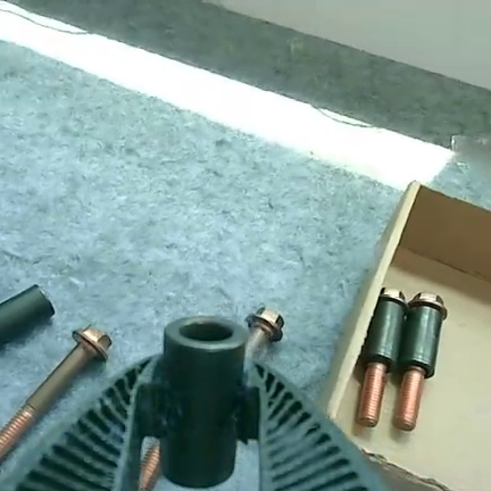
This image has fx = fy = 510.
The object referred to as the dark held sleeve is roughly 3.7 centimeters long.
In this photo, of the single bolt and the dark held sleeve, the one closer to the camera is the dark held sleeve.
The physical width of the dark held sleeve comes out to 1.7 centimeters.
